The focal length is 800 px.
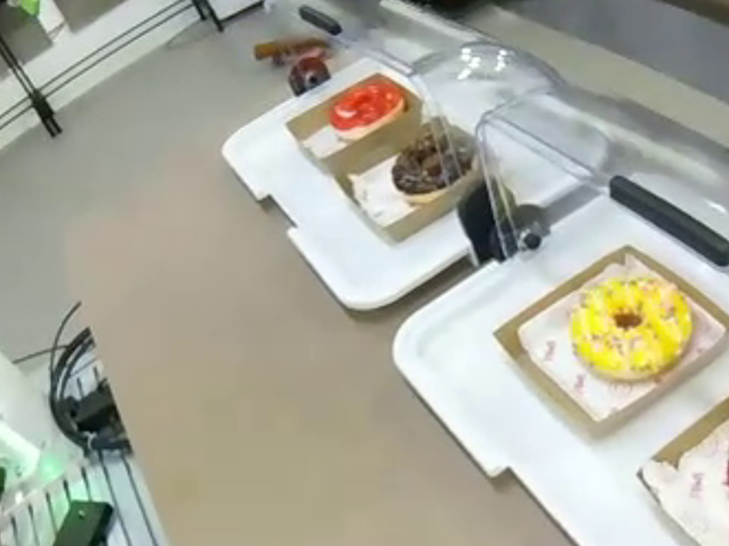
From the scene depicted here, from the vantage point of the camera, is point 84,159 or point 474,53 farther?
point 84,159

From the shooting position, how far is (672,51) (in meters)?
2.554

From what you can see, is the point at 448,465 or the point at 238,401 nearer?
the point at 448,465

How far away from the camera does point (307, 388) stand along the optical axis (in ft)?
2.304

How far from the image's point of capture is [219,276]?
2.879ft

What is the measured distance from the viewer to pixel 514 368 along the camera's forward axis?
62.3 cm

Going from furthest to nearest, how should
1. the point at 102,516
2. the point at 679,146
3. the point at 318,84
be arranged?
the point at 318,84, the point at 102,516, the point at 679,146

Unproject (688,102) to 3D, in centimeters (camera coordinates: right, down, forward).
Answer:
(98.2, -54.8, 230.1)

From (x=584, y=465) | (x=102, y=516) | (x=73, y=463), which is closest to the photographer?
(x=584, y=465)

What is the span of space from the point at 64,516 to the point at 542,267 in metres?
0.622

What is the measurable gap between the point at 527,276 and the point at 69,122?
12.082 feet

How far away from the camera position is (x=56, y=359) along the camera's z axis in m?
1.072

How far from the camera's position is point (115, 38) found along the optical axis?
13.331 feet

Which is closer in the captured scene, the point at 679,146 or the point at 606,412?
the point at 679,146

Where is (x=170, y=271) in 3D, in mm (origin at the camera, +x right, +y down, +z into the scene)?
(-227, -4, 923)

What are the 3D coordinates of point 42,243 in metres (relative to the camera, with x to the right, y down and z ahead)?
(-1.268, -0.142, 3.005)

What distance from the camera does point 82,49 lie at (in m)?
3.999

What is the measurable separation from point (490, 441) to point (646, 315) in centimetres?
15.3

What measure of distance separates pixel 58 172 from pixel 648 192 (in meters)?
3.412

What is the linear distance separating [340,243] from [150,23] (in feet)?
12.217

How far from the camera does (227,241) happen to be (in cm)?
92.2

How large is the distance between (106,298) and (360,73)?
1.470 feet

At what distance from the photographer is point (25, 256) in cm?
298.5
